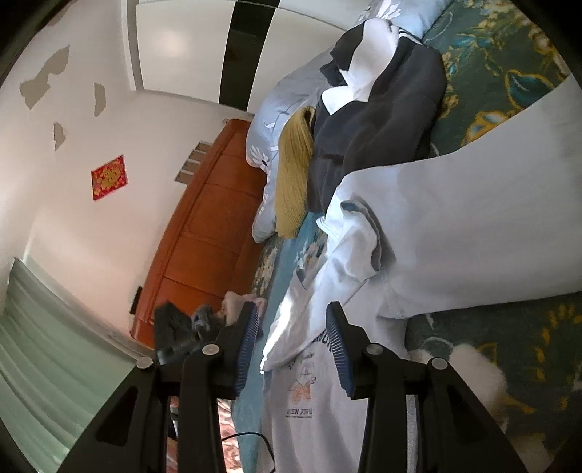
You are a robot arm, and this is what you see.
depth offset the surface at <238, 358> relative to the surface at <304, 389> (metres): -0.15
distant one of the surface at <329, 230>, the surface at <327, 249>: surface at <327, 249>
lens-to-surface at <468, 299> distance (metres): 0.09
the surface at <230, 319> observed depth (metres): 0.62
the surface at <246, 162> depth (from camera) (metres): 1.42
